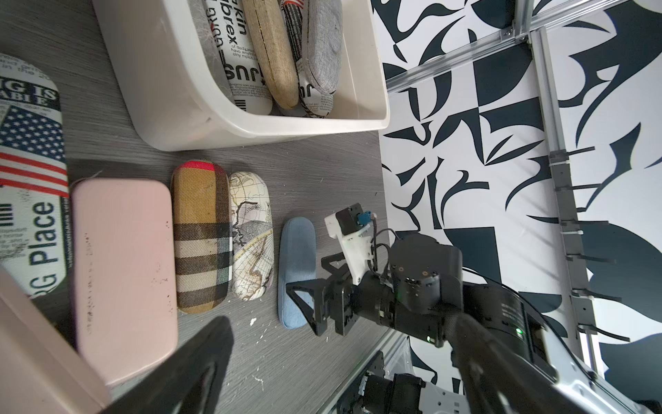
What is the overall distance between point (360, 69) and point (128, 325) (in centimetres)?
40.4

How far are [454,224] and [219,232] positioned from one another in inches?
27.15

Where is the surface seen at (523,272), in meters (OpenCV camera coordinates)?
(0.510, 0.186, 0.631)

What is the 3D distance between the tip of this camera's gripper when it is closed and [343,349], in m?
0.479

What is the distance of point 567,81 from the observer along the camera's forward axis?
57.6cm

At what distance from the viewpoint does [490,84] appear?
67.8 cm

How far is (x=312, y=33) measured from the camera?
0.882 feet

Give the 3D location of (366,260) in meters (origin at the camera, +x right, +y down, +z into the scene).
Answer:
(0.040, 0.077, 0.310)

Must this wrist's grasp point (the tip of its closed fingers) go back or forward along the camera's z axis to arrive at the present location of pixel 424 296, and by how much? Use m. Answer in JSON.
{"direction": "forward", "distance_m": 0.127}

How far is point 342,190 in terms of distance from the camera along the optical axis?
1.877 feet

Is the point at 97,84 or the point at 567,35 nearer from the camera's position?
the point at 97,84

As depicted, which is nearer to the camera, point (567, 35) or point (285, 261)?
point (285, 261)

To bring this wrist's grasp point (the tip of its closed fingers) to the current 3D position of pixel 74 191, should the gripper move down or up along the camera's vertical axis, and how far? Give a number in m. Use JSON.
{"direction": "up", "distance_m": 0.056}

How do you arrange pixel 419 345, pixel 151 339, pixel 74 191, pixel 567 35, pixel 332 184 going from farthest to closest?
pixel 419 345, pixel 567 35, pixel 332 184, pixel 151 339, pixel 74 191

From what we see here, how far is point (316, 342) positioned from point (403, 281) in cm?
29.8

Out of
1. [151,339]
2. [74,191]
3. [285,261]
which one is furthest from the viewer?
[285,261]

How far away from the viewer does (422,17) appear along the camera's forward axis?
1.902ft

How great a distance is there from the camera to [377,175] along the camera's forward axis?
75.9 centimetres

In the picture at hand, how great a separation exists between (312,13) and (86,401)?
0.382m

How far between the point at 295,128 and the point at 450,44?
719 mm

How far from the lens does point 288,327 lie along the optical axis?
1.235 feet

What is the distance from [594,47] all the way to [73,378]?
3.267 feet

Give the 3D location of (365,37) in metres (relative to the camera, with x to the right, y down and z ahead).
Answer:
(0.044, -0.232, 0.354)

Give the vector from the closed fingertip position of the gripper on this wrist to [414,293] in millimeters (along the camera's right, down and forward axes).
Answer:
(74, 34, 127)

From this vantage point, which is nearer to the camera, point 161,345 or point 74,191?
point 74,191

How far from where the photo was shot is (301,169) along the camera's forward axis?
451 millimetres

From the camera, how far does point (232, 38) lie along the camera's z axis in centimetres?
24.8
